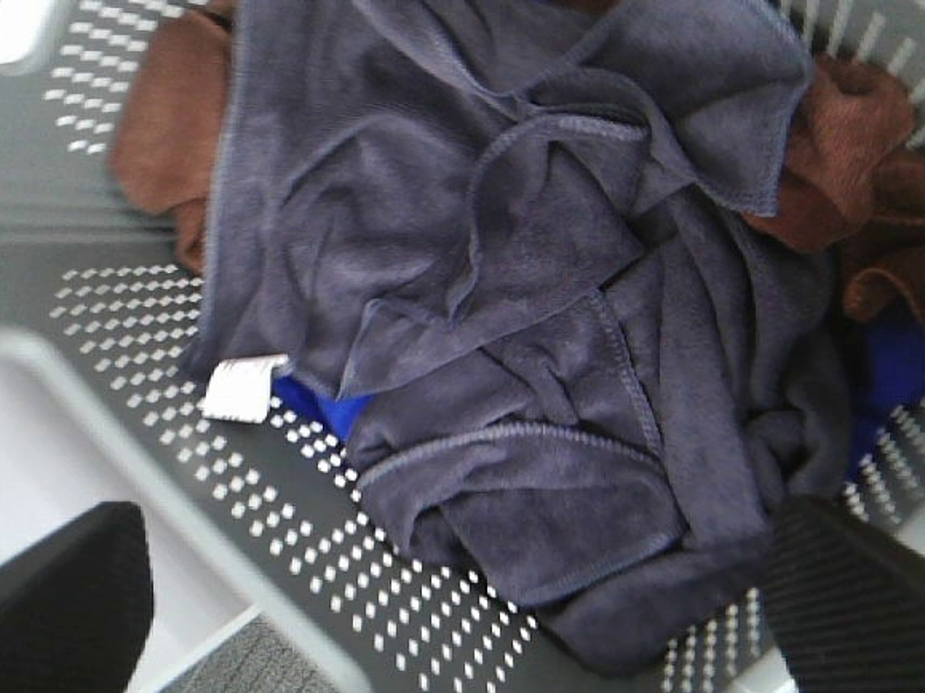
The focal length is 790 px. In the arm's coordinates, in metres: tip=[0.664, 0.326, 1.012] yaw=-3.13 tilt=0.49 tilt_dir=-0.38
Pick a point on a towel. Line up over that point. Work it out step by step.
Towel: pixel (510, 320)
Where the gripper would land: (681, 349)
Error right in the image ≈ -0.076 m
Error up in the image ≈ 0.004 m
Image right, in the arm's axes = (cos(yaw), sin(yaw)) = (cos(-3.13), sin(-3.13)) = (-1.000, -0.012)
Image up, in the arm's axes = (-sin(yaw), cos(yaw)) = (0.012, -1.000)
Move = error right · image right + error up · image up = -0.076 · (-1.000, -0.012) + 0.004 · (0.012, -1.000) = (0.076, -0.003) m
Target = tip + move = (0.664, 0.326) + (0.076, -0.003) = (0.740, 0.323) m
Distance to move = √(0.076² + (-0.003)²) = 0.076 m
Already lined up (within 0.02 m)? 0.076 ≥ 0.02, so no
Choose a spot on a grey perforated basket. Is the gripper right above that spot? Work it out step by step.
Grey perforated basket: pixel (144, 305)
Where the gripper would land: (681, 349)
Error right in the image ≈ -0.237 m
Error up in the image ≈ 0.003 m
Image right, in the arm's axes = (cos(yaw), sin(yaw)) = (cos(-3.13), sin(-3.13)) = (-1.000, -0.012)
Image up, in the arm's axes = (-sin(yaw), cos(yaw)) = (0.012, -1.000)
Move = error right · image right + error up · image up = -0.237 · (-1.000, -0.012) + 0.003 · (0.012, -1.000) = (0.237, 0.000) m
Target = tip + move = (0.664, 0.326) + (0.237, 0.000) = (0.901, 0.326) m
Distance to move = √(0.237² + 0.000²) = 0.237 m
Lined up (within 0.02 m)? 0.237 ≥ 0.02, so no
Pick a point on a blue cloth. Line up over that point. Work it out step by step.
Blue cloth: pixel (326, 412)
Where the gripper would land: (681, 349)
Error right in the image ≈ -0.157 m
Error up in the image ≈ -0.044 m
Image right, in the arm's axes = (cos(yaw), sin(yaw)) = (cos(-3.13), sin(-3.13)) = (-1.000, -0.012)
Image up, in the arm's axes = (-sin(yaw), cos(yaw)) = (0.012, -1.000)
Move = error right · image right + error up · image up = -0.157 · (-1.000, -0.012) + (-0.044) · (0.012, -1.000) = (0.156, 0.046) m
Target = tip + move = (0.664, 0.326) + (0.156, 0.046) = (0.820, 0.372) m
Distance to move = √(0.156² + 0.046²) = 0.163 m
Already lined up (within 0.02 m)? 0.163 ≥ 0.02, so no
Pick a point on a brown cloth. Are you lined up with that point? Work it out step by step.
Brown cloth: pixel (166, 130)
Where the gripper would land: (681, 349)
Error right in the image ≈ -0.238 m
Error up in the image ≈ 0.083 m
Image right, in the arm's axes = (cos(yaw), sin(yaw)) = (cos(-3.13), sin(-3.13)) = (-1.000, -0.012)
Image up, in the arm's axes = (-sin(yaw), cos(yaw)) = (0.012, -1.000)
Move = error right · image right + error up · image up = -0.238 · (-1.000, -0.012) + 0.083 · (0.012, -1.000) = (0.239, -0.080) m
Target = tip + move = (0.664, 0.326) + (0.239, -0.080) = (0.903, 0.246) m
Distance to move = √(0.239² + (-0.080)²) = 0.252 m
Lined up (within 0.02 m)? 0.252 ≥ 0.02, so no
